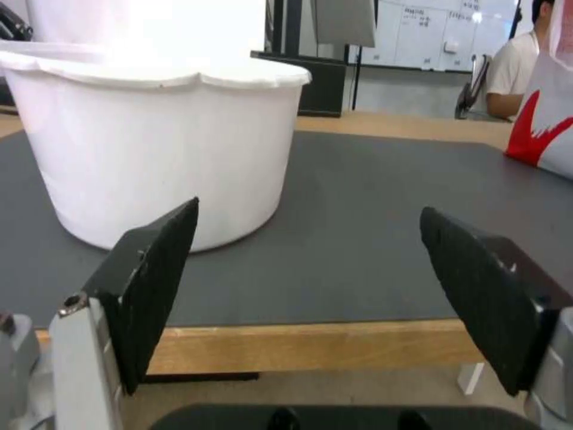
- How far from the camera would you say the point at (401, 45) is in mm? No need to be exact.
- 2676 millimeters.
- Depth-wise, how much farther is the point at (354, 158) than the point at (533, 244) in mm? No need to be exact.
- 168 millimeters.
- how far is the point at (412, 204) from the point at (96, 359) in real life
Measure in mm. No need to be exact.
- 300 millimeters.
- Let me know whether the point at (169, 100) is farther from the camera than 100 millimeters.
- Yes.
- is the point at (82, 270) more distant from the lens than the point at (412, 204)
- No.
